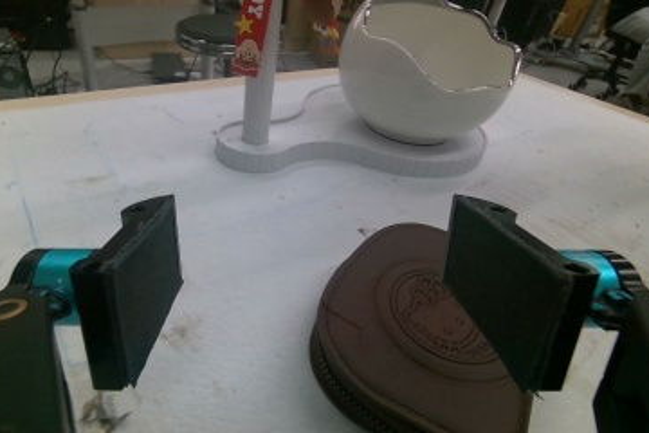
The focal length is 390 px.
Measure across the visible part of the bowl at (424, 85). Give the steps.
Actual size ≈ 13.3 cm
Edges: (339, 72), (516, 72)
Apparent size = 516 − 339 = 177 px
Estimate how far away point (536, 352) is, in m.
0.072
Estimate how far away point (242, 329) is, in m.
0.179
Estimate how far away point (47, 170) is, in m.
0.260
